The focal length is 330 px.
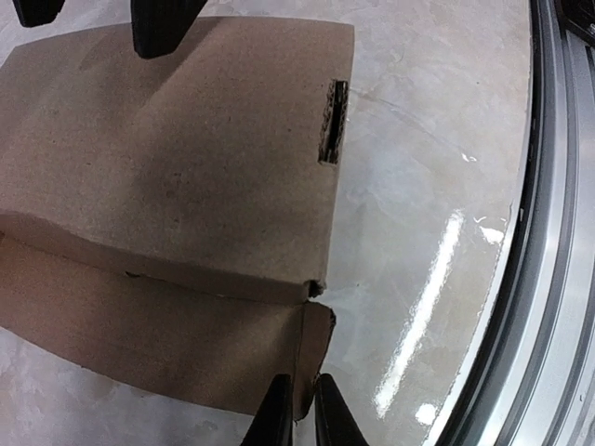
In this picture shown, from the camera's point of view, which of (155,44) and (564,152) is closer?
(155,44)

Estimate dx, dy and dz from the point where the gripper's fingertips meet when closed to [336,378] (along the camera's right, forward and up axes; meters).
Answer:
(0.013, 0.022, -0.009)

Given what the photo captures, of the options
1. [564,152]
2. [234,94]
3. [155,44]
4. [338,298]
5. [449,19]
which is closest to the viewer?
[155,44]

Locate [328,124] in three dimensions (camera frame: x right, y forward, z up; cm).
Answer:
(0.9, 9.2, 2.9)

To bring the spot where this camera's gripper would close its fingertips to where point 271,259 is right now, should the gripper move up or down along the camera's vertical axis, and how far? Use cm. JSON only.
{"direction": "up", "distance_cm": 4.2}

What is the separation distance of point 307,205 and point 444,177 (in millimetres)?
88

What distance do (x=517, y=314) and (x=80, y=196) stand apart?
0.176 meters

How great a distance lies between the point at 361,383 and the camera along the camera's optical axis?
115mm

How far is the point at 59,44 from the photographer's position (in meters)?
0.107

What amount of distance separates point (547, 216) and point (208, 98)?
6.45 inches

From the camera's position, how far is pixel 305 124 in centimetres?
9.1

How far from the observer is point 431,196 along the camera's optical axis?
13.8 cm

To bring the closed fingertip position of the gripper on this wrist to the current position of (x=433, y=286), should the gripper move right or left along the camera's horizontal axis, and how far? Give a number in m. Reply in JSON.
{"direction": "right", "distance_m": 0.054}

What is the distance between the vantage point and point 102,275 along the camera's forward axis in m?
0.124

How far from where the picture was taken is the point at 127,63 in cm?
9.9

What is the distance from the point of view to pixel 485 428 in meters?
0.105

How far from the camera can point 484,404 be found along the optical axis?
0.362 ft

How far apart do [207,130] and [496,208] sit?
0.130 meters

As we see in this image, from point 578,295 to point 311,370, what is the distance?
0.137m

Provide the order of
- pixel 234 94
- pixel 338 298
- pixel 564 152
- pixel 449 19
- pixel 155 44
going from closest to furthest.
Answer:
1. pixel 155 44
2. pixel 234 94
3. pixel 338 298
4. pixel 564 152
5. pixel 449 19

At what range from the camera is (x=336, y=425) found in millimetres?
65

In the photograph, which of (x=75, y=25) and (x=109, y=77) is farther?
(x=75, y=25)

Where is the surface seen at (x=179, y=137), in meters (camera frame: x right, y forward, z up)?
(-0.034, 0.089, 0.025)

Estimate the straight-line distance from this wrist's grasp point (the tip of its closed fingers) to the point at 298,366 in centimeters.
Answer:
2.3

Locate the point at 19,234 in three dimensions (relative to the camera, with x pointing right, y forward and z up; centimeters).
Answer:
(-12.5, 11.1, -0.5)

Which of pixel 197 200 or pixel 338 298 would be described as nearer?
pixel 197 200
